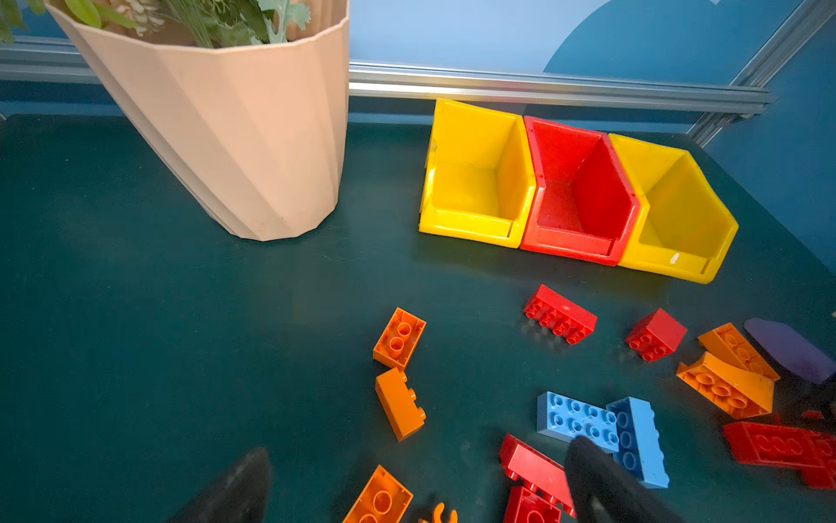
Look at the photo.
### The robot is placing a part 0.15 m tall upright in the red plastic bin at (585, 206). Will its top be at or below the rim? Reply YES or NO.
NO

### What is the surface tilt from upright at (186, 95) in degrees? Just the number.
8

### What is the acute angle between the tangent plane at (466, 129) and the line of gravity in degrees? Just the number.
6

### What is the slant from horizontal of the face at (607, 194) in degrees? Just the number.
87

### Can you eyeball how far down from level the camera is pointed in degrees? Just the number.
51

